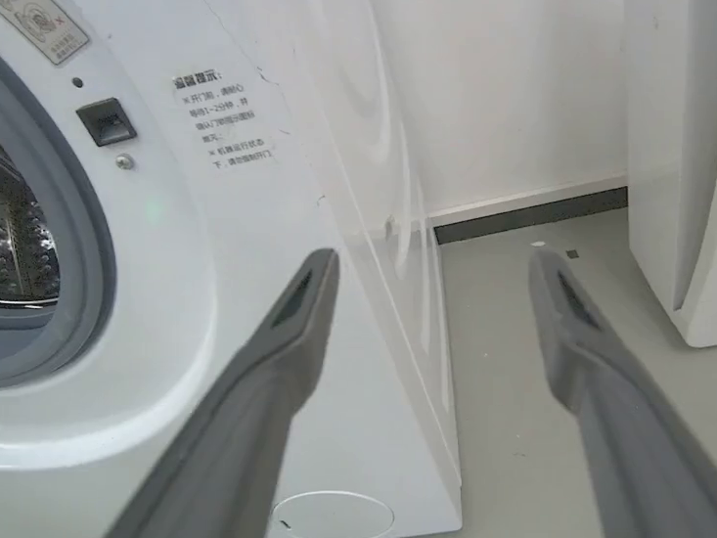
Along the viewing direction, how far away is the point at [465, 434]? 0.59 m.
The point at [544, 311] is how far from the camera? 0.09 m.
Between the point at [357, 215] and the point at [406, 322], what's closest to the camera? The point at [357, 215].
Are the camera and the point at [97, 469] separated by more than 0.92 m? No.
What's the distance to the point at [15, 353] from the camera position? 0.39 m.
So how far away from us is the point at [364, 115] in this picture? 0.42 m.
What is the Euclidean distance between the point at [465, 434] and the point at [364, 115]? 0.40 m.
